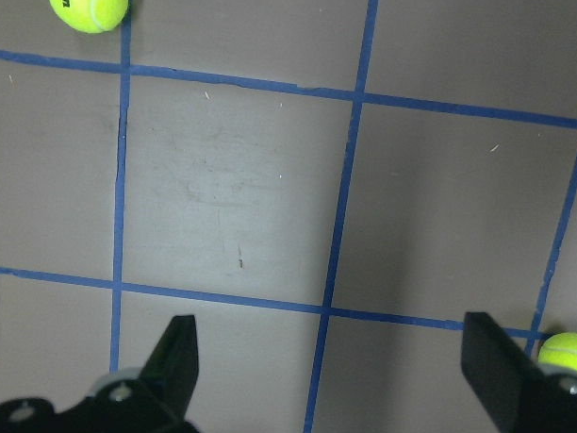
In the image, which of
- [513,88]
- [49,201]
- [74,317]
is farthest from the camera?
[74,317]

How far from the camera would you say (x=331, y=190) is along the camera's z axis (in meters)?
0.470

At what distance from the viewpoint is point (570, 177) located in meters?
0.458

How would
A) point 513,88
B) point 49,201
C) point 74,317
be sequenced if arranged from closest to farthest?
point 513,88
point 49,201
point 74,317

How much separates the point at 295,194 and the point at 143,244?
6.97 inches

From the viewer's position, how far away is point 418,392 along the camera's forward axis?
52.2 centimetres

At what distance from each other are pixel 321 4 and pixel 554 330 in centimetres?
44.0

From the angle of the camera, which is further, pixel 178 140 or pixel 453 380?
pixel 453 380

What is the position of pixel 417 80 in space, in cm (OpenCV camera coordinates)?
(13.0, -13.7, 44.1)

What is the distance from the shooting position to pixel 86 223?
1.598ft

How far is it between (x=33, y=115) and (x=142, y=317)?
0.247m

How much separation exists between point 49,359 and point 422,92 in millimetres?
520

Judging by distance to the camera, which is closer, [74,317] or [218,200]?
[218,200]

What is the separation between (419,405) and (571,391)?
0.481 meters

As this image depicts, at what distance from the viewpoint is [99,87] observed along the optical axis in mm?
454

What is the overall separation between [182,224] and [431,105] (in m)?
0.291

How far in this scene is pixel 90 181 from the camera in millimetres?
476

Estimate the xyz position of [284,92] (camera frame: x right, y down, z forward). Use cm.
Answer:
(-0.4, -12.6, 44.9)

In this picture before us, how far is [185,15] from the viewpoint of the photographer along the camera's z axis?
1.427 feet

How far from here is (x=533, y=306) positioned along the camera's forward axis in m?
0.492

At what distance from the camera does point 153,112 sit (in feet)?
1.501

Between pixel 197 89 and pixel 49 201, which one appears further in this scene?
pixel 49 201

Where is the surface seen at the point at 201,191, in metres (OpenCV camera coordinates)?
(-0.093, -0.026, 0.475)
